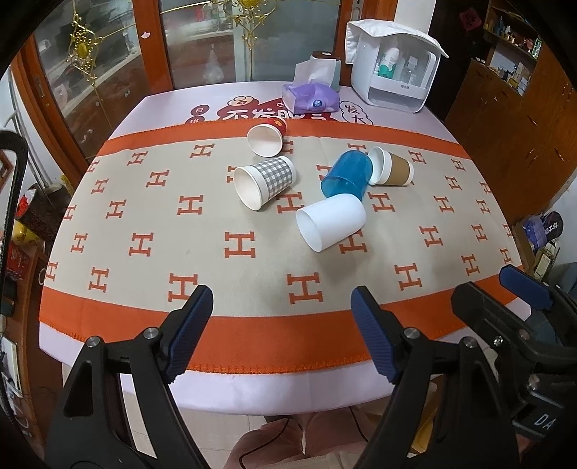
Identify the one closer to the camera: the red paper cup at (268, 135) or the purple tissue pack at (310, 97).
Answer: The red paper cup
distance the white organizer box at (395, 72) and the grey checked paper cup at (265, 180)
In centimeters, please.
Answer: About 62 cm
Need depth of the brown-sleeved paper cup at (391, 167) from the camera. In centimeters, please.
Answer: About 37 cm
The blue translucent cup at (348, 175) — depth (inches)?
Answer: About 13 in
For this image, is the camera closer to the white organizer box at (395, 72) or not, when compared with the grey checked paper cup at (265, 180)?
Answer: No
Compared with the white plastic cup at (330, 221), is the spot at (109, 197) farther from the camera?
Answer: Yes
